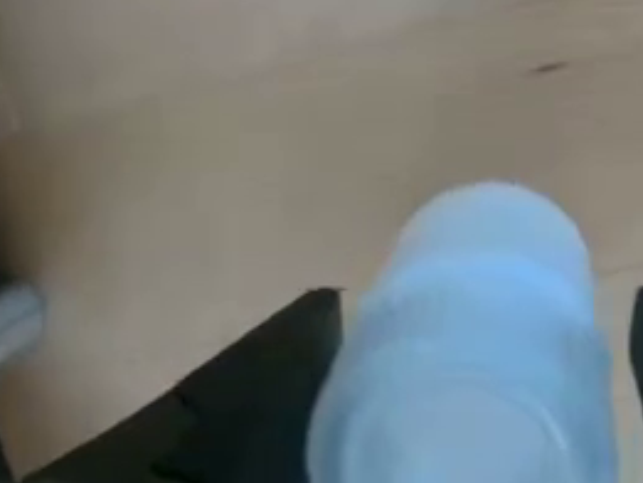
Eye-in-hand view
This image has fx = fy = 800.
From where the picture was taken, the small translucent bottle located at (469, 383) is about 3 inches away.
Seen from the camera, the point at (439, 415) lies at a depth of 3 inches.
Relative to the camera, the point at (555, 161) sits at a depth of 5 inches.
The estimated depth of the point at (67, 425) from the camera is 7 inches.
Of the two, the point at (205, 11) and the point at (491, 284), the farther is the point at (205, 11).
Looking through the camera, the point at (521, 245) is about 4 inches away.
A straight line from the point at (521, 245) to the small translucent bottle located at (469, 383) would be 1 inch long.
